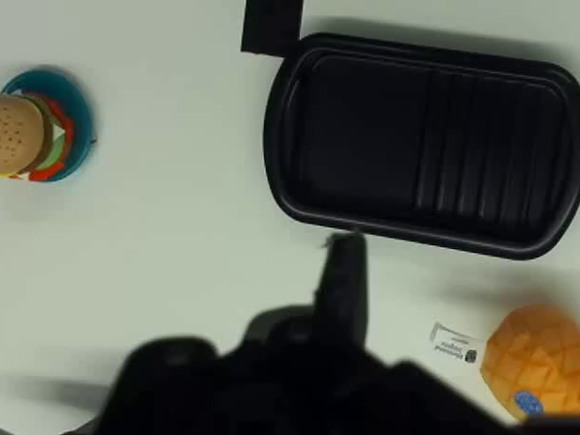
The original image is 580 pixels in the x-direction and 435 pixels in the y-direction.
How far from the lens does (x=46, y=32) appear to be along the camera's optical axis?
0.663m

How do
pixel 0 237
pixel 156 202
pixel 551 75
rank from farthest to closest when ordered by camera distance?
pixel 0 237 > pixel 156 202 > pixel 551 75

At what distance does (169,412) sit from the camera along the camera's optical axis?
0.334ft

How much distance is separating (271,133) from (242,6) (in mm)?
115

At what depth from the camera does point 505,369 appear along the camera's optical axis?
478 mm

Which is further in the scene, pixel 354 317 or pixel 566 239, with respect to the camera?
pixel 566 239

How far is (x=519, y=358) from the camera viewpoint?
47.0 cm

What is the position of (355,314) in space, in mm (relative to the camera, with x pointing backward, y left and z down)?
(-136, -13, 19)

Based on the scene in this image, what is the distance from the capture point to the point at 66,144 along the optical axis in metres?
0.655

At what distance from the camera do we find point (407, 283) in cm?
58.1

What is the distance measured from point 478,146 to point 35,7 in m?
0.419

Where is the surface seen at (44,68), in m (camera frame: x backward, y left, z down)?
(-0.670, 0.219, -0.137)

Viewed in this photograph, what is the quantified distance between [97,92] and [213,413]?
0.583m

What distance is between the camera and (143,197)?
0.655 m

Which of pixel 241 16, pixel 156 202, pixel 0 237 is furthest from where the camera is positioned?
pixel 0 237

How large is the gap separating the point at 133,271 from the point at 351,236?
535mm

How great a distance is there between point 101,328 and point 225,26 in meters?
0.302

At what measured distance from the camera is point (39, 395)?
28.46 inches

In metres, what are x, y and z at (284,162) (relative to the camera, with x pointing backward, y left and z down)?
(-0.588, 0.004, -0.047)

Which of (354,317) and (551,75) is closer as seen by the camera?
(354,317)

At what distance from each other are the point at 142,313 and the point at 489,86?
0.375m

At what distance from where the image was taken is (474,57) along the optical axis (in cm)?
51.7
